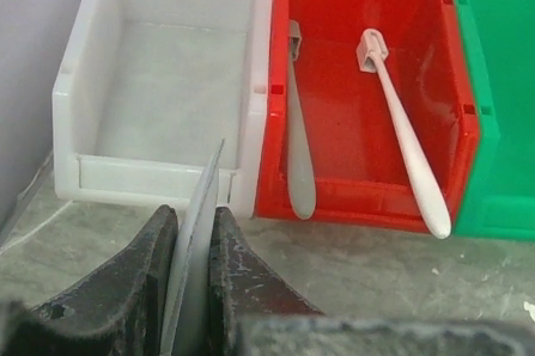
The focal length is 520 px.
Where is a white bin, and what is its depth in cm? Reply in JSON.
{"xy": [160, 89], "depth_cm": 38.5}
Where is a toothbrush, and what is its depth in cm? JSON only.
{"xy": [372, 50], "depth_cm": 38.5}
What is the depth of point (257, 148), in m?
0.294
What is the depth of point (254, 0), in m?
0.336
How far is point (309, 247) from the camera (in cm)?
33.1
